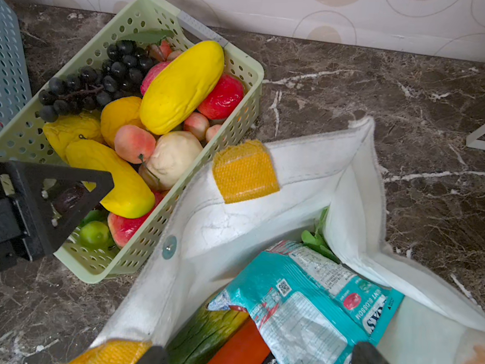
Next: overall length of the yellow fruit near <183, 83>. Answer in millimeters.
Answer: 122 mm
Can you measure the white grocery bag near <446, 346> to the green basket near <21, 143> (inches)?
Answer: 18.4 in
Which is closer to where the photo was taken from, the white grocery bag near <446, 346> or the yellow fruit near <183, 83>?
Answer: the white grocery bag
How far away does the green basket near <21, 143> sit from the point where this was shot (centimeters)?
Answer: 34.6 cm
